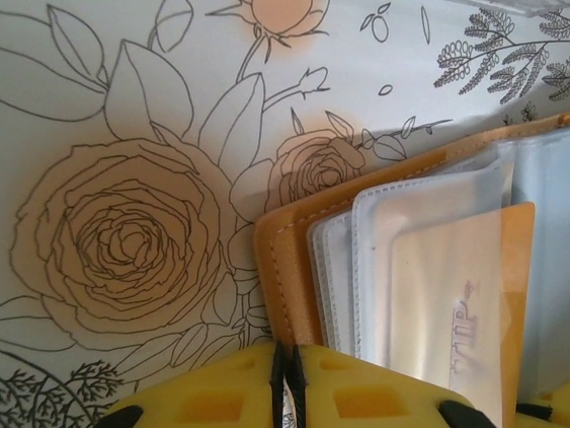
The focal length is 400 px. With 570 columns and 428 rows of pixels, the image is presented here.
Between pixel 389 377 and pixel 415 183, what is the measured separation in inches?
1.63

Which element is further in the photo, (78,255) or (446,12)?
(446,12)

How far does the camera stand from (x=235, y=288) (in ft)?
0.285

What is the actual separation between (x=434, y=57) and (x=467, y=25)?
1.4 cm

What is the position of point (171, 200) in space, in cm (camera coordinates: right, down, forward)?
(-2.2, -0.3, 7.6)

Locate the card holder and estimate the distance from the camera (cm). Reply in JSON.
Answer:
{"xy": [286, 267], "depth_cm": 8.5}

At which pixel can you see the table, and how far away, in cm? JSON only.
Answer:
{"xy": [108, 94], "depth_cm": 6.6}

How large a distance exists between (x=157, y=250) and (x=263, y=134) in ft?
0.103

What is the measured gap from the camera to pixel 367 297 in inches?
3.48

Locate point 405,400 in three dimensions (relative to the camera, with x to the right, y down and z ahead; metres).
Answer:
(0.020, 0.030, 0.064)

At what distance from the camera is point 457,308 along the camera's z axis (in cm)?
10.3

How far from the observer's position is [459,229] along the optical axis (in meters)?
0.097

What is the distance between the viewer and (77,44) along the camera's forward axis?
0.204 ft

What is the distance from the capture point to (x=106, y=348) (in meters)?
0.076

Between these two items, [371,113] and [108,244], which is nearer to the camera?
[108,244]

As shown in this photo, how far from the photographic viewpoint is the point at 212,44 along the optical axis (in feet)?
0.237

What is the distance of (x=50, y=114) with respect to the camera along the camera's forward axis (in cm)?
6.3
